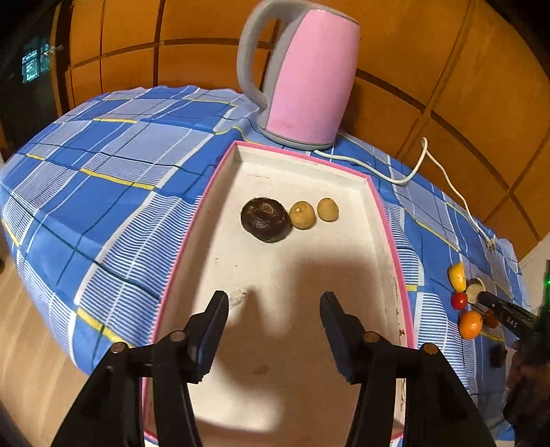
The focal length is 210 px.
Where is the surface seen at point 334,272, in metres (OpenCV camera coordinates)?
(0.056, 0.030, 0.187)

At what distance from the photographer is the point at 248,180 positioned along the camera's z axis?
0.241m

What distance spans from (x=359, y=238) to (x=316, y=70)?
22.9 cm

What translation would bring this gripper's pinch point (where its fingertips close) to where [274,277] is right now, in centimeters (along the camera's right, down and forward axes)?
(0.1, -0.3, 4.1)

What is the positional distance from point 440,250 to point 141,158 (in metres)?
0.473

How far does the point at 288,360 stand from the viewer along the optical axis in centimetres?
13.4

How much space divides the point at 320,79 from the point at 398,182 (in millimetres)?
223

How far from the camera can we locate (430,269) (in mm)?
229

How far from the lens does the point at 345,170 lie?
10.02 inches

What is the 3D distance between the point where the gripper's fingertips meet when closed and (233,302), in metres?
0.039

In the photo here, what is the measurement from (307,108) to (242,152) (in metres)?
0.118

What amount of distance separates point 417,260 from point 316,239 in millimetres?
122

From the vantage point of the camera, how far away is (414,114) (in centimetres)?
33.5

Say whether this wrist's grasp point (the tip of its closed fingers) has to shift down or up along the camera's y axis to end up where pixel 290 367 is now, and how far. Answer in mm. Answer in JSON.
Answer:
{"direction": "down", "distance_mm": 56}

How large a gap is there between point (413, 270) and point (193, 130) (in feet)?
1.220

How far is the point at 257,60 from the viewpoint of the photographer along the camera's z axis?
0.364 meters

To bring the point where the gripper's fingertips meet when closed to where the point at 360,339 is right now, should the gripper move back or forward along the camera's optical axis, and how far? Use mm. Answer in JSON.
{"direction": "back", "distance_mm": 56}

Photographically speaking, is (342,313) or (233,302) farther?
(233,302)

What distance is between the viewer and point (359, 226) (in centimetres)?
23.3

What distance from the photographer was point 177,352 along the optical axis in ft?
0.215

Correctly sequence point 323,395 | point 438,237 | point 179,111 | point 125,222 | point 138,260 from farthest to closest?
point 179,111
point 438,237
point 125,222
point 138,260
point 323,395

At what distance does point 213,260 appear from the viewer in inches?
6.67

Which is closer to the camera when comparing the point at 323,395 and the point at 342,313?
the point at 342,313

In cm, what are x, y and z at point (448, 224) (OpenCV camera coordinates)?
(35.9, -3.2, 32.4)

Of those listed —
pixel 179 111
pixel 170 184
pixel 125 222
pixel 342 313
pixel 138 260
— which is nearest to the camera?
pixel 342 313

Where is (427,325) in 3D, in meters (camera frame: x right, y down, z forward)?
(0.160, 0.089, 0.163)

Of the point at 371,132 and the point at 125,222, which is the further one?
the point at 371,132
